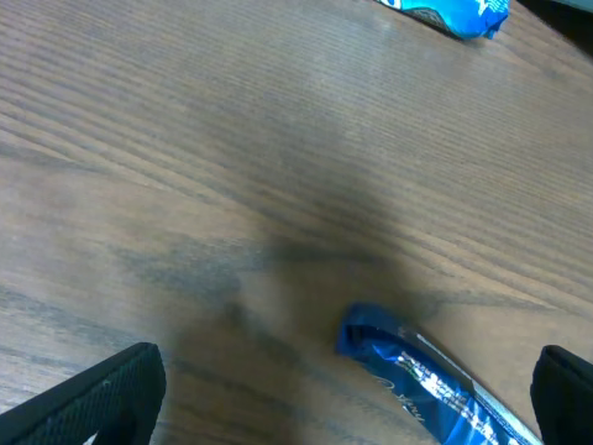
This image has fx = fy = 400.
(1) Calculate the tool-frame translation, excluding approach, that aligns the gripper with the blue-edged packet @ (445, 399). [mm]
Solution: It's 46mm right and 79mm down in the gripper's frame.
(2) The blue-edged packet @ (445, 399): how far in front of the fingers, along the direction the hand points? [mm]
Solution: 57mm.
